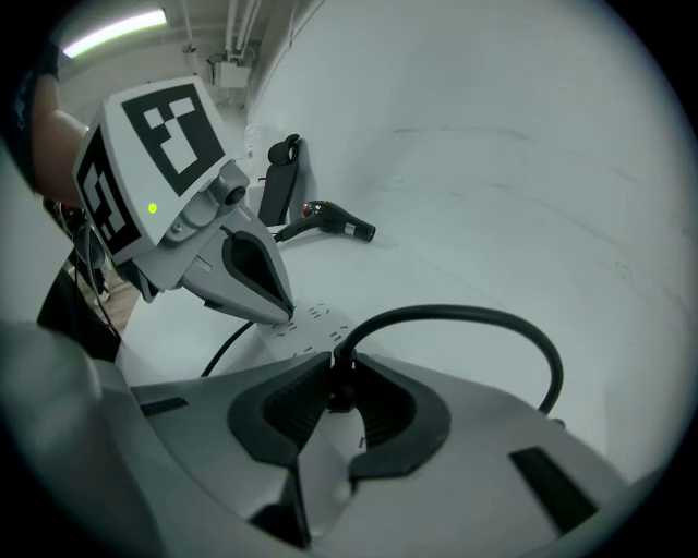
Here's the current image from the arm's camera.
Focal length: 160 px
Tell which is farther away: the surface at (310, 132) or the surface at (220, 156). the surface at (310, 132)
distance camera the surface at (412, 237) approx. 40 cm
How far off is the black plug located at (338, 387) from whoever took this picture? approx. 10 cm
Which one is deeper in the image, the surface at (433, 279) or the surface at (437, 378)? the surface at (433, 279)
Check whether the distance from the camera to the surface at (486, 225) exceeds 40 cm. no
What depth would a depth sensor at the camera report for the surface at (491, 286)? approx. 27 cm
